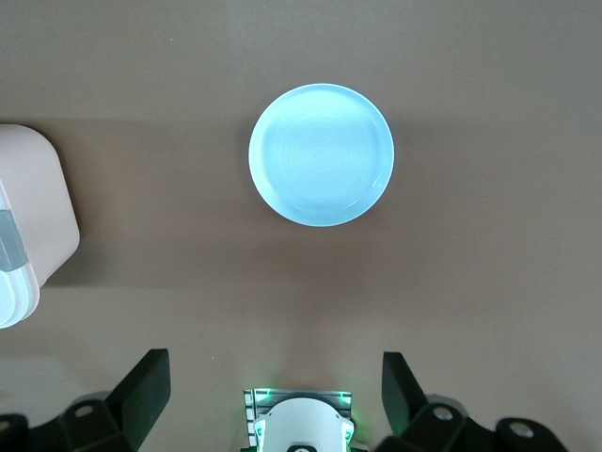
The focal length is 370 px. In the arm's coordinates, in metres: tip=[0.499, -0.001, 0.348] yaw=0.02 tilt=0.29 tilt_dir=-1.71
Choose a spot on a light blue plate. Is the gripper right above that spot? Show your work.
Light blue plate: at (321, 155)
Going straight down, the gripper lands at: (304, 169)
Error right in the picture ≈ 0.022 m
Error up in the picture ≈ 0.019 m
Picture right, in the arm's axes = (cos(yaw), sin(yaw)) = (cos(0.02), sin(0.02)) = (1.000, 0.020)
Picture up, in the arm's axes = (-sin(yaw), cos(yaw)) = (-0.020, 1.000)
Move = error right · picture right + error up · picture up = 0.022 · (1.000, 0.020) + 0.019 · (-0.020, 1.000) = (0.022, 0.019) m
Goal = tip + move = (0.499, -0.001) + (0.022, 0.019) = (0.521, 0.018) m
Length of the move = √(0.022² + 0.019²) = 0.029 m
Lined up (within 0.02 m)? 0.029 ≥ 0.02, so no
